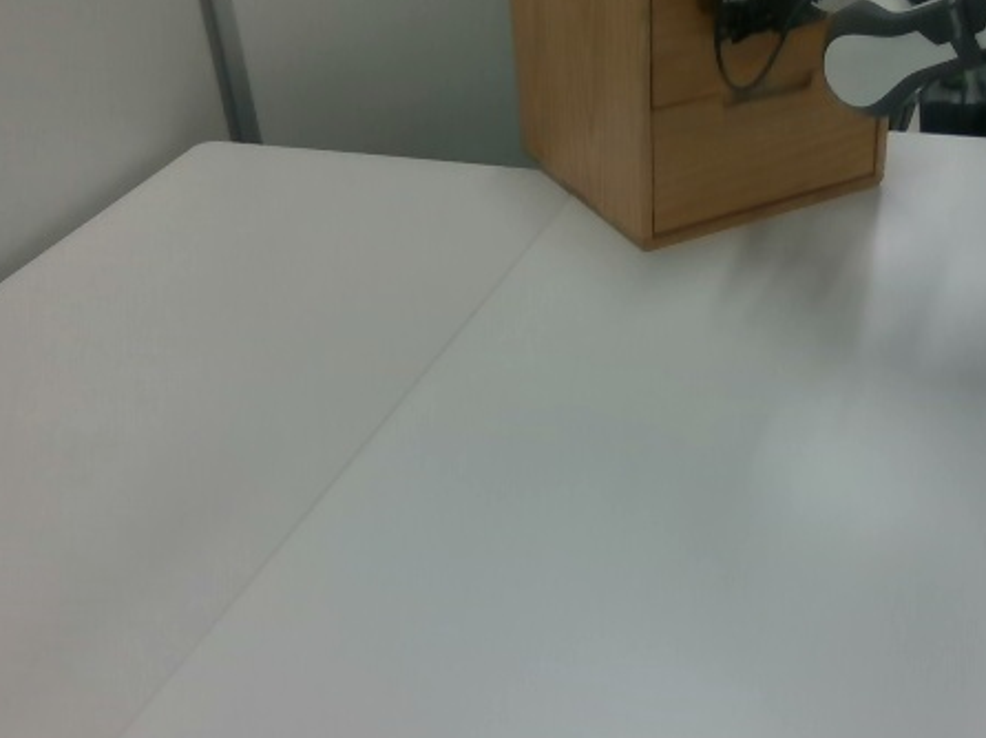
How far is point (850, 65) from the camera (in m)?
1.182
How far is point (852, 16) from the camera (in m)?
1.175
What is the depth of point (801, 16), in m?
1.334
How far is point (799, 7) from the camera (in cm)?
132.2
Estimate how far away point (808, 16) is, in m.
1.334
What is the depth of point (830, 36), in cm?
120.1
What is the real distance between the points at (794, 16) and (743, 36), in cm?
13.2
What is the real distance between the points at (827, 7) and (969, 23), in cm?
23.3
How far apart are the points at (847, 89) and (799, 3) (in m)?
0.166
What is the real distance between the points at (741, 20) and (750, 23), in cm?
1.5
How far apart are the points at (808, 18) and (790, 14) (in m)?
0.019
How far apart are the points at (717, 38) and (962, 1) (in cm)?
41.2
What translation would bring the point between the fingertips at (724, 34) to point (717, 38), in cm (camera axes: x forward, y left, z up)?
-1.6, 0.9, -1.0
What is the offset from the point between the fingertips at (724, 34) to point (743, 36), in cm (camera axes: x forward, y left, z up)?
-1.3, -2.0, -0.7
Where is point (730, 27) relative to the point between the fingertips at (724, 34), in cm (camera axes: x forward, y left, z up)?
-5.3, 0.0, -1.0
